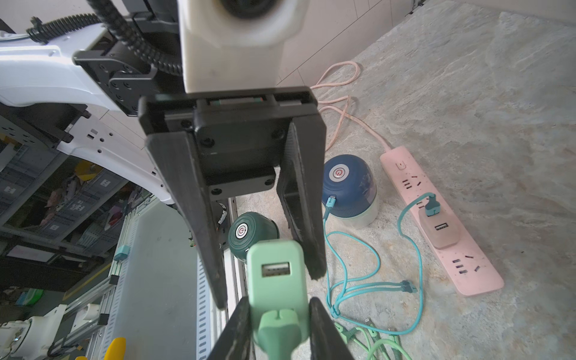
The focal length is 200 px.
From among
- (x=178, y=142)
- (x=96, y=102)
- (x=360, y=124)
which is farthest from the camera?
(x=360, y=124)

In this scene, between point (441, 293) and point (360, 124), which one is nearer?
point (441, 293)

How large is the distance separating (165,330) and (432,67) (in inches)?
33.22

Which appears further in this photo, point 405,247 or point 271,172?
point 405,247

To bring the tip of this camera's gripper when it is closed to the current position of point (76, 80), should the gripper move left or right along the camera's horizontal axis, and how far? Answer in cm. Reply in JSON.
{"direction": "left", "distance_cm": 18.7}

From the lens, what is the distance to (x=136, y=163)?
38.6 centimetres

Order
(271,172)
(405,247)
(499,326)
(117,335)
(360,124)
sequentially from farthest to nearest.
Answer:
(117,335), (360,124), (405,247), (499,326), (271,172)

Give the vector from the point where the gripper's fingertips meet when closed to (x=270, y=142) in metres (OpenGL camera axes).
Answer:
(-0.006, 0.080, -0.033)

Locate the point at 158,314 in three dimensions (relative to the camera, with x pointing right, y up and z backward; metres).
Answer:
(-0.317, -0.303, -0.530)

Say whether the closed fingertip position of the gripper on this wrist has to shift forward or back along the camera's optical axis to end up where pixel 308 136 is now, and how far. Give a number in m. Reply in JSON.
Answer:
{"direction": "forward", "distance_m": 0.021}

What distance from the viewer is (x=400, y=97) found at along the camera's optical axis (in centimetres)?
45.3

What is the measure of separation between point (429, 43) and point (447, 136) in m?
0.270

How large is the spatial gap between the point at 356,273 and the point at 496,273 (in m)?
0.166

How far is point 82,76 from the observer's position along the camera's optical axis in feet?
0.596

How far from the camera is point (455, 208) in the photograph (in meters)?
0.308

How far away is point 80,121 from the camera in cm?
32.2

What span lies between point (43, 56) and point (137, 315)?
0.620m

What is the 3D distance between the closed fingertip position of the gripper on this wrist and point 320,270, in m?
0.031

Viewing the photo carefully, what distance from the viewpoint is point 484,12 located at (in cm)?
44.1

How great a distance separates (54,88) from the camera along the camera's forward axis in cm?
19.9

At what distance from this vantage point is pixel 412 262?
0.304 metres

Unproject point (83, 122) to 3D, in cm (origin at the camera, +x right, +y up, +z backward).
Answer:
(-31.4, 10.4, -32.4)

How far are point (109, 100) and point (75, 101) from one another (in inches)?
1.95

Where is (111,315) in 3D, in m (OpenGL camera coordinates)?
(-0.532, -0.366, -0.639)

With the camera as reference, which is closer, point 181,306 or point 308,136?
point 308,136

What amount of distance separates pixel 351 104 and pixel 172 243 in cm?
65.5

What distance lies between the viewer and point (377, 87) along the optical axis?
1.651ft
